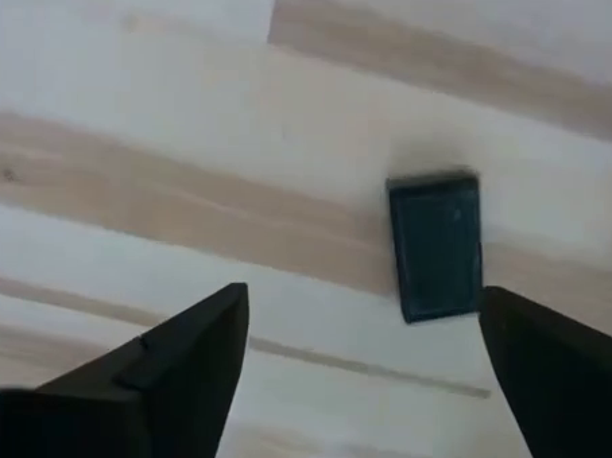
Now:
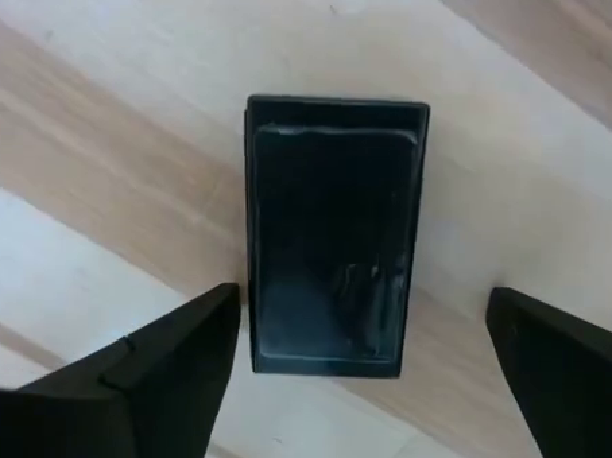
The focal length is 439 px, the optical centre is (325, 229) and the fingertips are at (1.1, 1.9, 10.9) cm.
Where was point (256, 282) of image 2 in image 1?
[405, 280]
